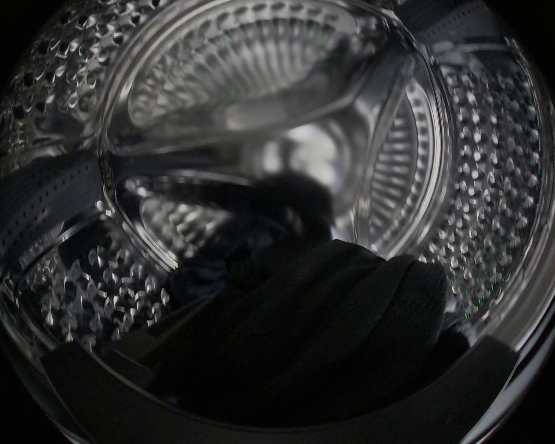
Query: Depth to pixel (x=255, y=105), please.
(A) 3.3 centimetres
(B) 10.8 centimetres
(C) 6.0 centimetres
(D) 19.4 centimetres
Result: (B)
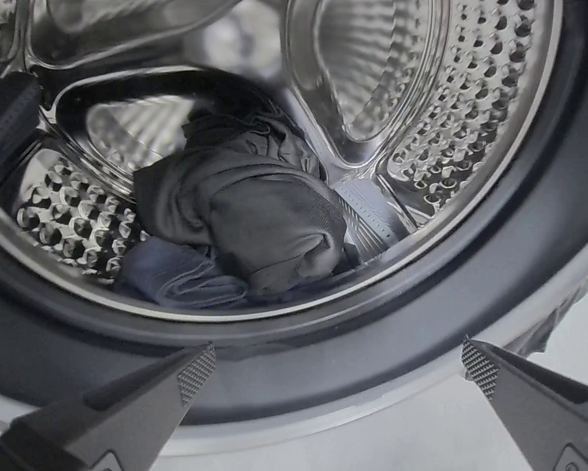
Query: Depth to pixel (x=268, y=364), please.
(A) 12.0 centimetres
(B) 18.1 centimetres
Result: (B)
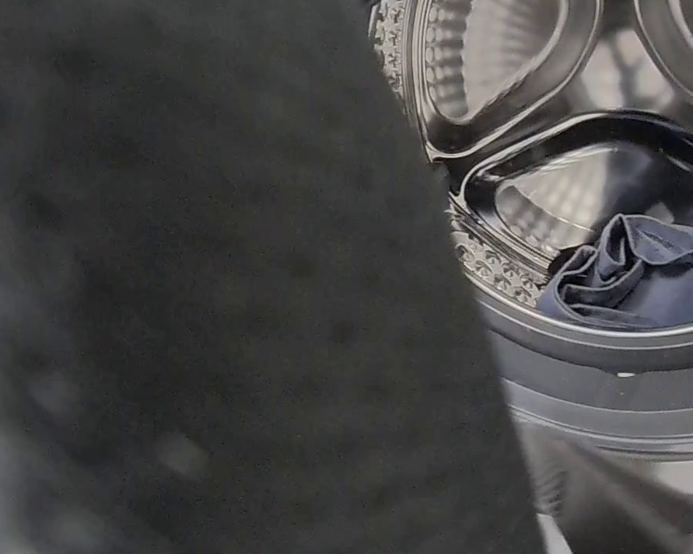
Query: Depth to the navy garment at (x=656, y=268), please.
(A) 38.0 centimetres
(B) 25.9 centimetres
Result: (B)
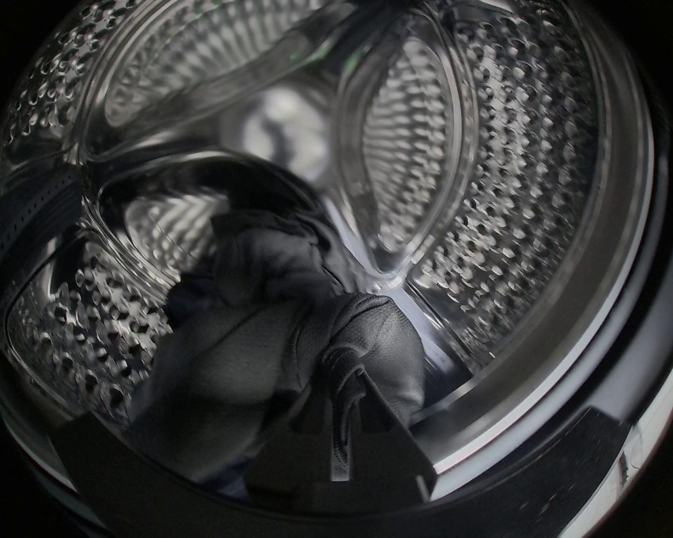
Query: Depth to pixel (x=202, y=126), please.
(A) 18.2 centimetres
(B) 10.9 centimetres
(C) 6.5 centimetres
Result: (B)
